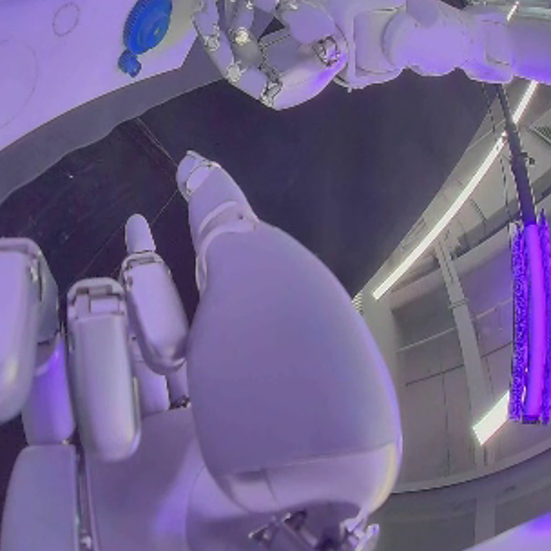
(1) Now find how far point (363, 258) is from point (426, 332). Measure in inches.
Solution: ~72.4 inches
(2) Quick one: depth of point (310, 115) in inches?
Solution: ~33.8 inches
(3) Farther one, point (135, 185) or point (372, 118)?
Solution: point (372, 118)
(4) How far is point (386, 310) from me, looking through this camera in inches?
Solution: ~103.9 inches
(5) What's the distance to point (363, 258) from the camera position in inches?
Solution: ~47.0 inches
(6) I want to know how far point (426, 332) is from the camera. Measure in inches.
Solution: ~96.5 inches
